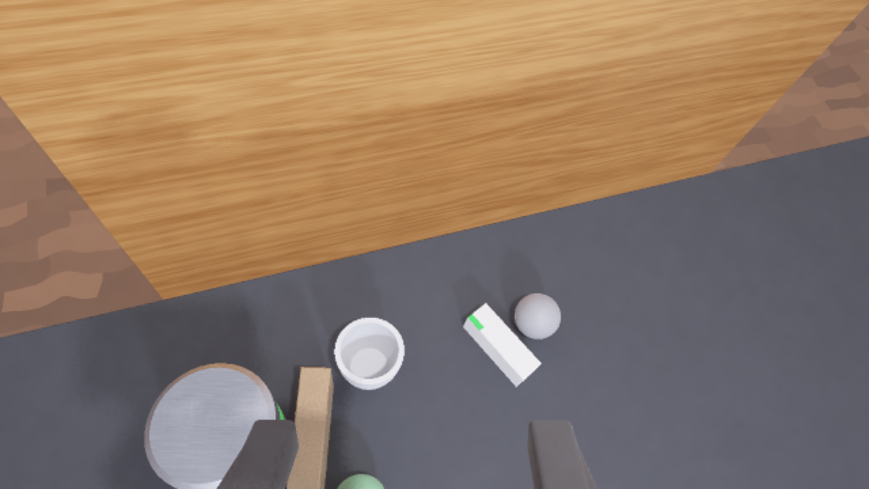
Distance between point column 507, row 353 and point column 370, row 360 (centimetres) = 11.5 centimetres
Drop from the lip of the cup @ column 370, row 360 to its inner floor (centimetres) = 4.2 centimetres
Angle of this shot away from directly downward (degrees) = 30°
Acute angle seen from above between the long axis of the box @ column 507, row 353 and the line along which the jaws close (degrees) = 49°
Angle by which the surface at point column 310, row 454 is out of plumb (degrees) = 90°
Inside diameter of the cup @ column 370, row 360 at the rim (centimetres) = 4.5 centimetres
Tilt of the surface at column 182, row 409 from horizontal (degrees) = 0°
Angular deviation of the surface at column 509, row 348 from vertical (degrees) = 90°
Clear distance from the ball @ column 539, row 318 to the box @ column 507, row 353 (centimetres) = 1.0 centimetres
